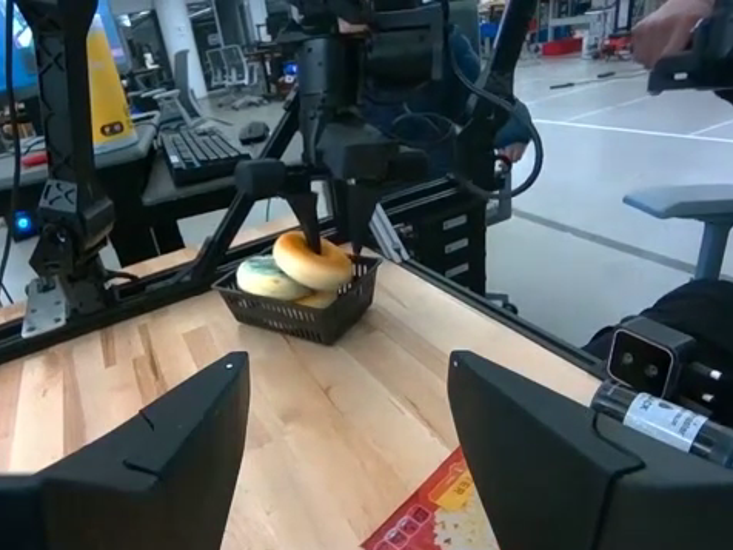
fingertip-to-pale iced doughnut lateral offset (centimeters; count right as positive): -5.7
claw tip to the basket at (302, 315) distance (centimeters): 37.8
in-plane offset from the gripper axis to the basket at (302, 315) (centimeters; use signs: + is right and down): [-1.5, 14.1]
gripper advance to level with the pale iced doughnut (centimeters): 37.6
